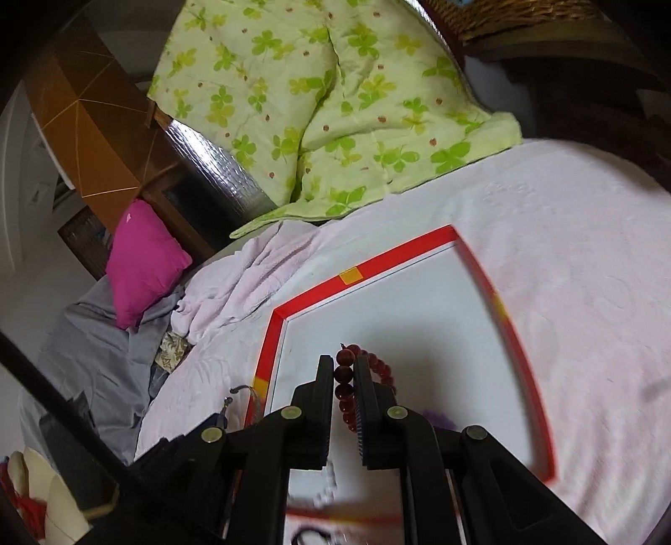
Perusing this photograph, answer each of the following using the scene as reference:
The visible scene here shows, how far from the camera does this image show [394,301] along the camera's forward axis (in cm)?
27.6

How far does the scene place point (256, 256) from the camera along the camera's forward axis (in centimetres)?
52.1

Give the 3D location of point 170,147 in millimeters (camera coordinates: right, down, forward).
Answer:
(-698, -611, 760)

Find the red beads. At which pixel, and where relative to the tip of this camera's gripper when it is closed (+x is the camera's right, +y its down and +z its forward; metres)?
[344, 377], offset (0.001, 0.003, -0.009)

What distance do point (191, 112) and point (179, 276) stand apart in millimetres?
581

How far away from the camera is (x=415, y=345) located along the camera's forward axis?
0.740ft

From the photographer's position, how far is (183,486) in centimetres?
4.3

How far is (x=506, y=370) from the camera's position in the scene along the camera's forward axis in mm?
162

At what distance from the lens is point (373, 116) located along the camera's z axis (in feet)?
1.78

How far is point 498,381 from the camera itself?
161 mm

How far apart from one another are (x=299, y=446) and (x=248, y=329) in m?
0.42

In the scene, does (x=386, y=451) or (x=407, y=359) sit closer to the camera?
(x=386, y=451)

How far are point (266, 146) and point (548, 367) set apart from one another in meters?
0.83

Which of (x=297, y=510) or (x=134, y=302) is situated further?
(x=134, y=302)

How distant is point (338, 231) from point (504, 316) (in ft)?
1.30

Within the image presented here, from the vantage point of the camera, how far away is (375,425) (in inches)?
2.80

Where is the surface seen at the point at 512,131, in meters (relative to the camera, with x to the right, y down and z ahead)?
(0.356, -0.341, 0.362)

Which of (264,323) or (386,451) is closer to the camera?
(386,451)
